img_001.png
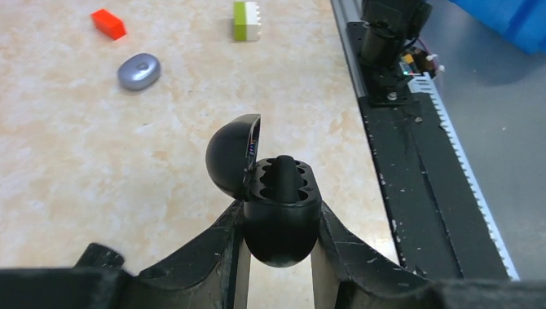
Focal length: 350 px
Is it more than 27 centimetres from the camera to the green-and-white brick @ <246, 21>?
yes
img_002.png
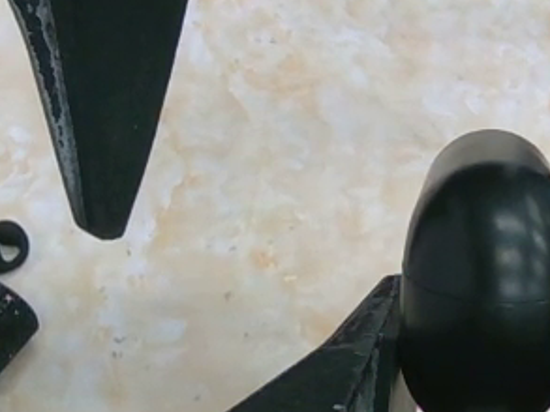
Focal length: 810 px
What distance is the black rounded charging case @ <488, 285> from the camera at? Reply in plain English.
9.9 centimetres from the camera.
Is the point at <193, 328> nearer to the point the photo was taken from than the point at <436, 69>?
yes
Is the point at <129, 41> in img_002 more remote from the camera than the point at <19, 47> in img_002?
no
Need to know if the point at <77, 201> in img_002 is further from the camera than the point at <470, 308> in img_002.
yes
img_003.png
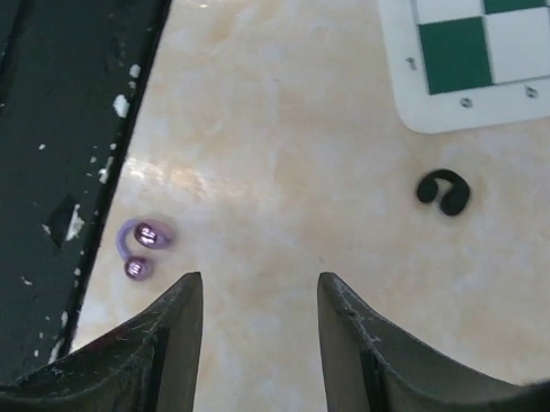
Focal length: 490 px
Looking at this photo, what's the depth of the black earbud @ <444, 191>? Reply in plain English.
Estimated at 25.1 centimetres.
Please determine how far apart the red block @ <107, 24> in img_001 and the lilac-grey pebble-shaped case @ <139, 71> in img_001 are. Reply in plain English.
I get 13.1 centimetres.
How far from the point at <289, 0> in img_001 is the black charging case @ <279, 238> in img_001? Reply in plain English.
Around 66.1 centimetres.
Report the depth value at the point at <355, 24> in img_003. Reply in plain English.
Looks like 25.1 centimetres.
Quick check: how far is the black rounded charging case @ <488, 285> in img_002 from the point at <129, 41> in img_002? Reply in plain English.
Roughly 10.6 centimetres.
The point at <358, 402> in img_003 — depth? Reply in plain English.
Estimated at 7.8 centimetres.
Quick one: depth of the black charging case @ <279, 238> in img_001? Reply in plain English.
Close to 9.9 centimetres.
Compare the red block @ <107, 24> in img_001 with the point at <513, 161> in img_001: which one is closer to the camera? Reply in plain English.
the point at <513, 161> in img_001
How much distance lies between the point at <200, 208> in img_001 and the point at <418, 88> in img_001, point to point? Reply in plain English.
Approximately 38.0 centimetres.
